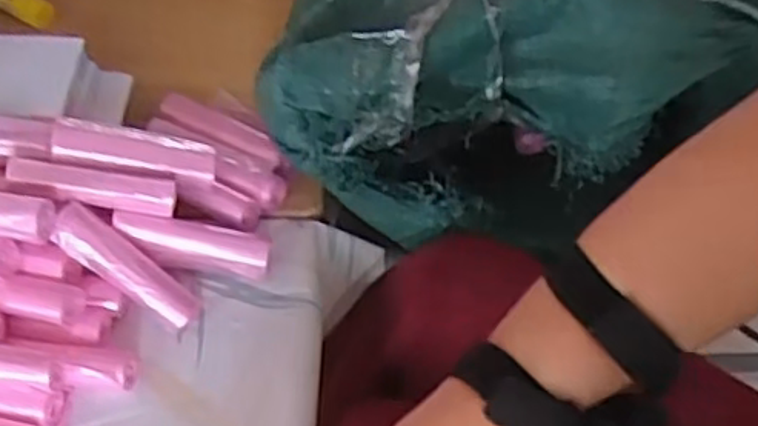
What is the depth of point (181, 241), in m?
0.645
